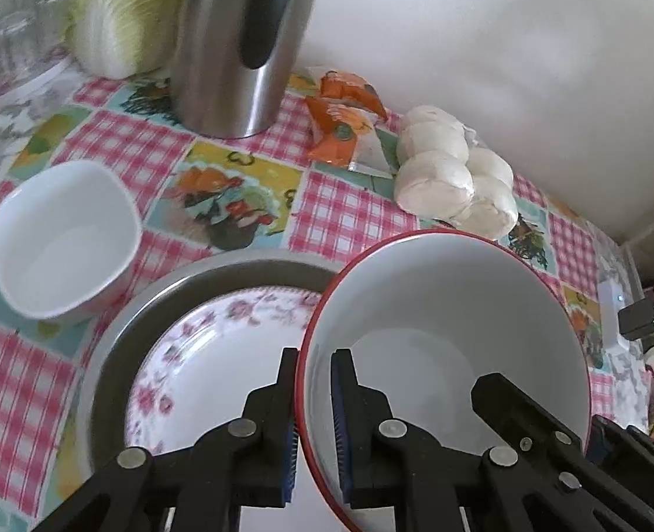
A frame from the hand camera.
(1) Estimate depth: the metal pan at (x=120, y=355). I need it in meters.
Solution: Looks like 0.169 m.
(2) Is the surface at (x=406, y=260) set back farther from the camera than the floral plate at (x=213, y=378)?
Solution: nope
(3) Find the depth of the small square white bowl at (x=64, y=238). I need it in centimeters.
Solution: Its depth is about 23.3 cm.
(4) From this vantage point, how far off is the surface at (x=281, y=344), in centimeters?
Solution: Its depth is about 23.3 cm.
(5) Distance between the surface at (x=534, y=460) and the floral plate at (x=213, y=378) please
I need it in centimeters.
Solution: Just about 18.2 cm.
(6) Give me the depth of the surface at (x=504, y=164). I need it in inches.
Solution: Looks like 14.6 in.
